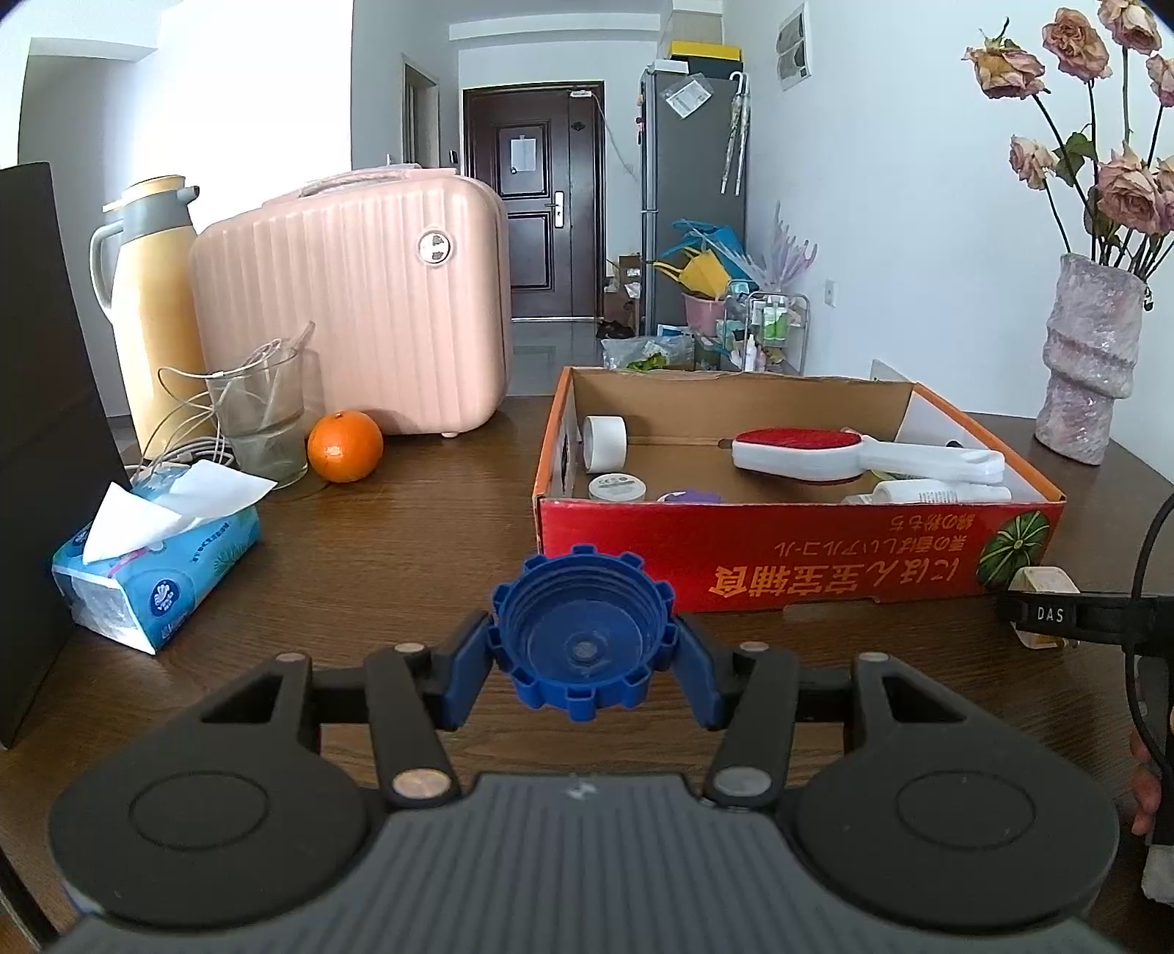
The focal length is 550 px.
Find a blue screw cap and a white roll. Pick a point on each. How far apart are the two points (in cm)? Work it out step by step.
Blue screw cap: at (585, 627), depth ≈ 14.6 cm
White roll: at (605, 435), depth ≈ 40.4 cm
Difference across the image ≈ 7.9 cm
Depth difference = 40.4 - 14.6 = 25.8 cm
Straight-line distance = √(difference across the image² + depth difference²) = √(7.9² + 25.8²) = 27.0 cm
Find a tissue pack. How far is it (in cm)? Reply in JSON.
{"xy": [136, 597], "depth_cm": 22.4}
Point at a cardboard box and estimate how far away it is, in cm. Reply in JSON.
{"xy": [780, 541], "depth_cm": 26.0}
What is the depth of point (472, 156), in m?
4.00
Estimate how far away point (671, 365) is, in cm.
261.5
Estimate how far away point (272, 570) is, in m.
0.32
